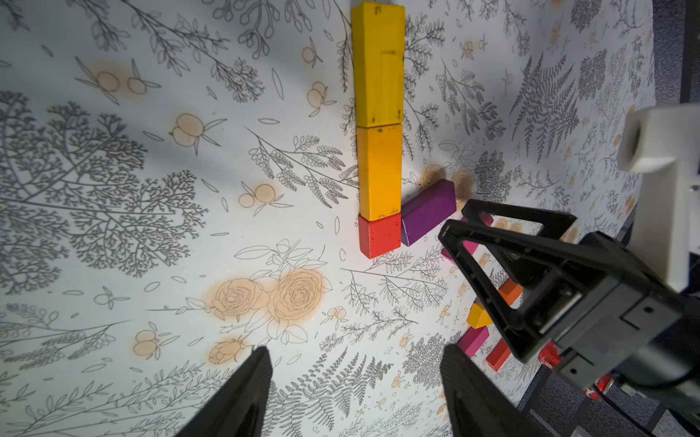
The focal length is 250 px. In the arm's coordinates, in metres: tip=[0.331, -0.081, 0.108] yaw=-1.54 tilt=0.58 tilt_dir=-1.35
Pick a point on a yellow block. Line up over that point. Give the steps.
Yellow block: pixel (377, 20)
Where the gripper would land: (282, 255)
Gap right in the image ≈ 0.060 m
Gap up in the image ≈ 0.127 m
Image right, in the arm's axes = (cos(yaw), sin(yaw)) = (cos(-1.54), sin(-1.54)) = (0.031, -1.000)
Image up, in the arm's axes = (-sin(yaw), cos(yaw)) = (1.000, 0.031)
Move = gap right × image right + gap up × image up = 0.060 × (0.031, -1.000) + 0.127 × (1.000, 0.031) = (0.129, -0.056) m
New position = tip + move = (0.331, -0.081) + (0.129, -0.056) = (0.460, -0.137) m
Length of the move = √(0.129² + (-0.056)²) = 0.141 m
Lined up before the move (within 0.02 m)? 0.141 ≥ 0.02, so no
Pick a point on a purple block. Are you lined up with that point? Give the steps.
Purple block: pixel (431, 207)
Where the gripper would land: (282, 255)
Gap right in the image ≈ 0.121 m
Gap up in the image ≈ 0.015 m
Image right, in the arm's axes = (cos(yaw), sin(yaw)) = (cos(-1.54), sin(-1.54)) = (0.031, -1.000)
Image up, in the arm's axes = (-sin(yaw), cos(yaw)) = (1.000, 0.031)
Move = gap right × image right + gap up × image up = 0.121 × (0.031, -1.000) + 0.015 × (1.000, 0.031) = (0.019, -0.121) m
New position = tip + move = (0.331, -0.081) + (0.019, -0.121) = (0.350, -0.202) m
Length of the move = √(0.019² + (-0.121)²) = 0.122 m
Lined up (within 0.02 m)? 0.122 ≥ 0.02, so no
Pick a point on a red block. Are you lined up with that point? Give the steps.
Red block: pixel (380, 232)
Where the gripper would land: (282, 255)
Gap right in the image ≈ 0.069 m
Gap up in the image ≈ 0.005 m
Image right, in the arm's axes = (cos(yaw), sin(yaw)) = (cos(-1.54), sin(-1.54)) = (0.031, -1.000)
Image up, in the arm's axes = (-sin(yaw), cos(yaw)) = (1.000, 0.031)
Move = gap right × image right + gap up × image up = 0.069 × (0.031, -1.000) + 0.005 × (1.000, 0.031) = (0.007, -0.069) m
New position = tip + move = (0.331, -0.081) + (0.007, -0.069) = (0.338, -0.150) m
Length of the move = √(0.007² + (-0.069)²) = 0.069 m
Lined up (within 0.02 m)? 0.069 ≥ 0.02, so no
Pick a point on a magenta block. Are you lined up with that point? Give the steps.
Magenta block: pixel (475, 337)
Where the gripper would land: (282, 255)
Gap right in the image ≈ 0.243 m
Gap up in the image ≈ -0.187 m
Image right, in the arm's axes = (cos(yaw), sin(yaw)) = (cos(-1.54), sin(-1.54)) = (0.031, -1.000)
Image up, in the arm's axes = (-sin(yaw), cos(yaw)) = (1.000, 0.031)
Move = gap right × image right + gap up × image up = 0.243 × (0.031, -1.000) + (-0.187) × (1.000, 0.031) = (-0.179, -0.249) m
New position = tip + move = (0.331, -0.081) + (-0.179, -0.249) = (0.152, -0.330) m
Length of the move = √((-0.179)² + (-0.249)²) = 0.307 m
Lined up (within 0.02 m)? 0.307 ≥ 0.02, so no
